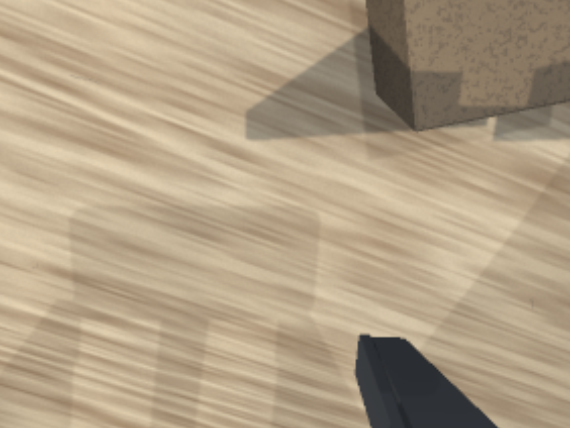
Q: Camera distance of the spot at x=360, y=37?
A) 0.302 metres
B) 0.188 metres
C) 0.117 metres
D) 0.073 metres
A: B) 0.188 metres
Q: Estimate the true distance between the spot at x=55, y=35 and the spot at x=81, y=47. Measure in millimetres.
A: 8 millimetres
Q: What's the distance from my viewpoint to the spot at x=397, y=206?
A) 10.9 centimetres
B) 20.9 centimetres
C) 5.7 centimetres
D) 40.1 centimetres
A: B) 20.9 centimetres
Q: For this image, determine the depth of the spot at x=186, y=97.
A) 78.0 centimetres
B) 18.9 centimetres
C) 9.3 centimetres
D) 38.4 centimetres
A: B) 18.9 centimetres
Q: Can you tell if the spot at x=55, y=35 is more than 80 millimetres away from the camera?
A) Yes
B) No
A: A) Yes
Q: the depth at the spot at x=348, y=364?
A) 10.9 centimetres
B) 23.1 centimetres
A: B) 23.1 centimetres
